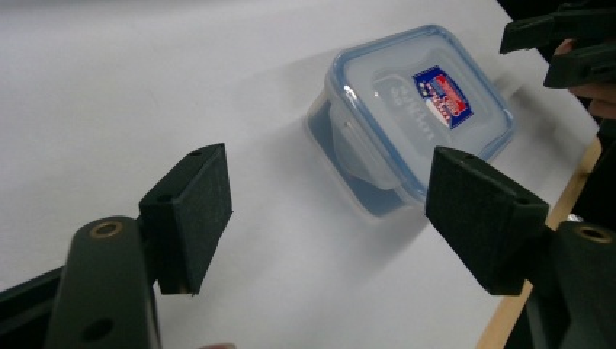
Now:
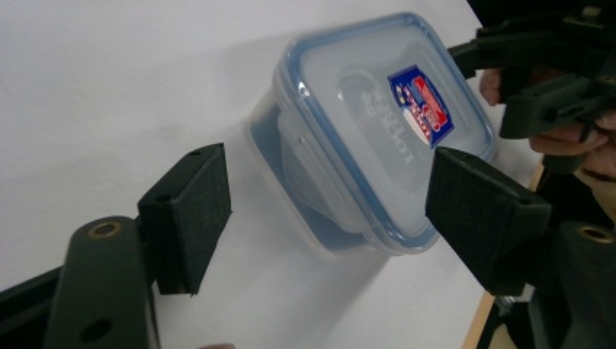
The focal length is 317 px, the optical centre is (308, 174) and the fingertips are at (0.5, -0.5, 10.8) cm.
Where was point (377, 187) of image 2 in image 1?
[404, 155]
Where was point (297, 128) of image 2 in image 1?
[343, 116]
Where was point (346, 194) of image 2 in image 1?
[381, 160]
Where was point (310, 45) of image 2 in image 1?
[351, 56]
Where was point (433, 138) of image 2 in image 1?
[453, 122]
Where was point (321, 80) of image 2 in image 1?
[360, 81]
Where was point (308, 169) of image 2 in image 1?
[352, 145]
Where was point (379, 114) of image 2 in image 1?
[405, 103]
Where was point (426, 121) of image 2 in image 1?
[446, 108]
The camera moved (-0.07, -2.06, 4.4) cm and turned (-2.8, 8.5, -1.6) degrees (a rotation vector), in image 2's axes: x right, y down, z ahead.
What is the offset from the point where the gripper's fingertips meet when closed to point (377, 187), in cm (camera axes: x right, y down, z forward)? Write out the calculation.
Match in image 1: (404, 155)
Lens distortion: small
Without the rotation = (404, 155) rotated by (2.8, -8.5, 1.6) degrees = (355, 142)
Shift in y = 142 − 187 = -45 px
Pixels from centre = 142 − 174 = -32 px
Depth = (focal length × move down − pixels from centre × move ahead) / shift = (317 × (-2.06) − (-32) × 4.4) / (-45) = (-653.02 − (-140.8)) / (-45) = -512.22 / (-45) = 11.4 cm
Right of the camera = (x − centre x) × depth / focal length = (377 − 308) × 11.4 / 317 = 2.5 cm
Down from the camera = (y − centre y) × depth / focal length = (187 − 174) × 11.4 / 317 = 0.5 cm
From the fingertips = (right, down, depth) − fingertips = (2.5, 0.5, 11.4) − (0.5, -0.5, 10.8) = (2.0, 1.0, 0.6) cm
Would closing now pinch that exact spot? maybe
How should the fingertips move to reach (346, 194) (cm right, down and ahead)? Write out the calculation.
Match in image 1: (381, 160)
Lens distortion: small
Without the rotation = (381, 160) rotated by (2.8, -8.5, 1.6) degrees = (333, 146)
Shift in y = 146 − 194 = -48 px
Pixels from centre = 146 − 174 = -28 px
Depth = (focal length × move down − pixels from centre × move ahead) / shift = (317 × (-2.06) − (-28) × 4.4) / (-48) = (-653.02 − (-123.2)) / (-48) = -529.82 / (-48) = 11.0 cm
Right of the camera = (x − centre x) × depth / focal length = (346 − 308) × 11.0 / 317 = 1.3 cm
Down from the camera = (y − centre y) × depth / focal length = (194 − 174) × 11.0 / 317 = 0.7 cm
From the fingertips = (right, down, depth) − fingertips = (1.3, 0.7, 11.0) − (0.5, -0.5, 10.8) = (0.8, 1.2, 0.2) cm
Would closing now pinch that exact spot? maybe
